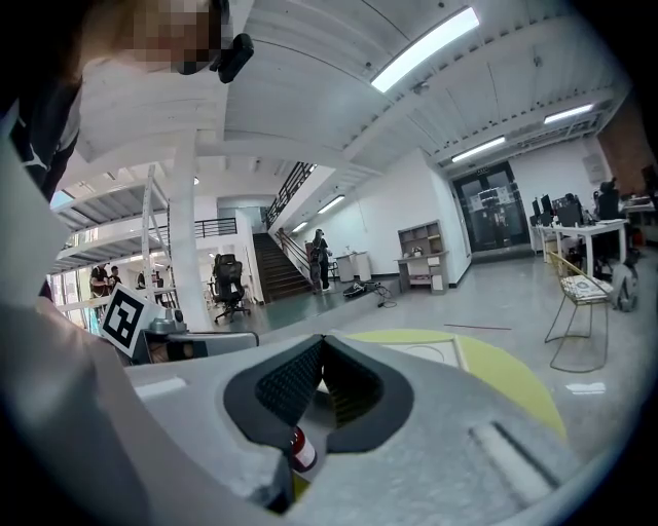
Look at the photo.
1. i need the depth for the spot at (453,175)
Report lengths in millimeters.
3349 millimeters
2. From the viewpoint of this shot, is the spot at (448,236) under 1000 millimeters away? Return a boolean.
False
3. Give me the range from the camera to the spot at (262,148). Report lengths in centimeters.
182.5 centimeters
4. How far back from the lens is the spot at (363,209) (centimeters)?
395.4 centimeters
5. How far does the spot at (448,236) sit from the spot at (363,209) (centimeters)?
218.5 centimeters
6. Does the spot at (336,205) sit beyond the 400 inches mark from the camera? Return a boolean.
False
